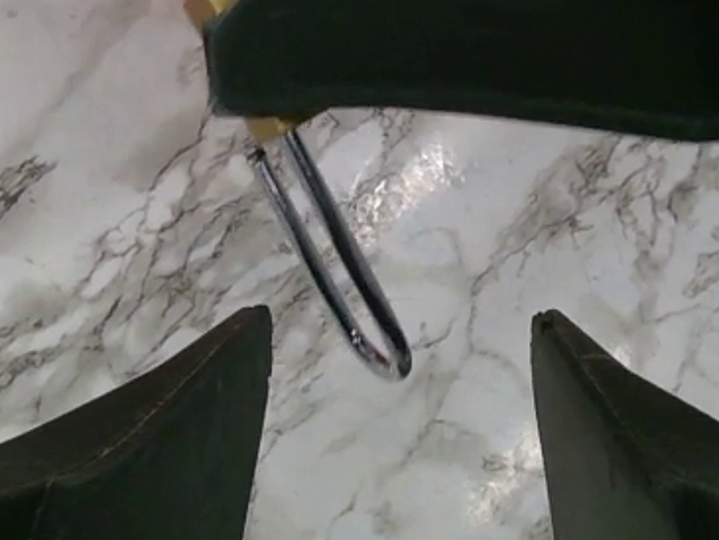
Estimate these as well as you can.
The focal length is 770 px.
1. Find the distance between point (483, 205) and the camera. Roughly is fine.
about 42cm
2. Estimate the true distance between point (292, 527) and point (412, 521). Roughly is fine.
about 6cm
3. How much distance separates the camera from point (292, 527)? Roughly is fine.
about 37cm
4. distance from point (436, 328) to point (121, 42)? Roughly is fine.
about 22cm
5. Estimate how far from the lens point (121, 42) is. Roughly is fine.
about 40cm
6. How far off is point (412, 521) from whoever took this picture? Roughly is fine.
about 38cm
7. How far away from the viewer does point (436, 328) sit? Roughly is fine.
about 40cm
